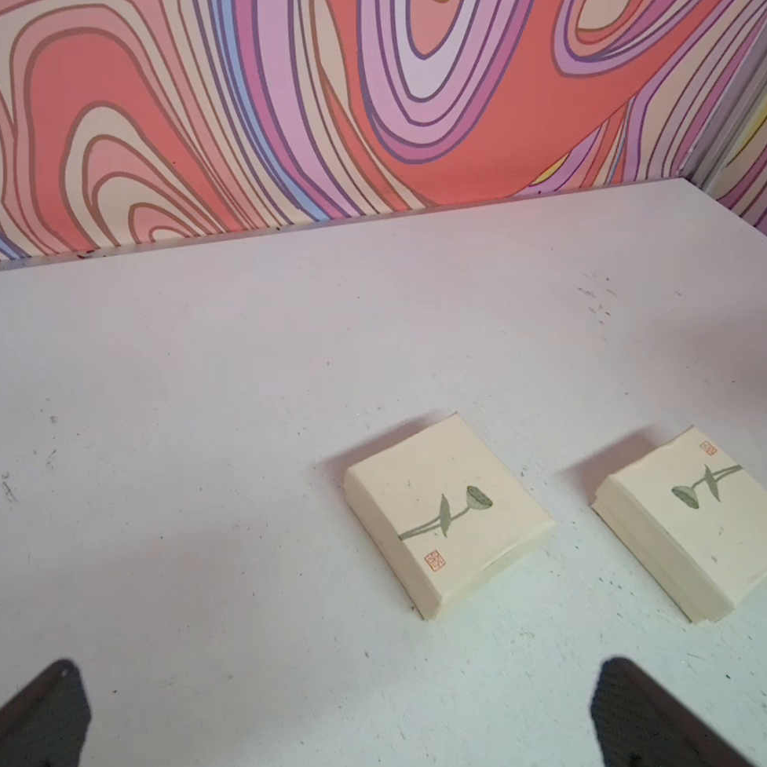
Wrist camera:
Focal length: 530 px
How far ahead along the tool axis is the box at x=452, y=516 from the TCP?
about 171 millimetres
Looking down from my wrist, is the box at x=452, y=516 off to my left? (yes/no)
no
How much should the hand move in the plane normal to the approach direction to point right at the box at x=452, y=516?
right: 64 millimetres / down: 102 millimetres
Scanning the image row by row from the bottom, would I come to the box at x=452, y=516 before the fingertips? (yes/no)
no
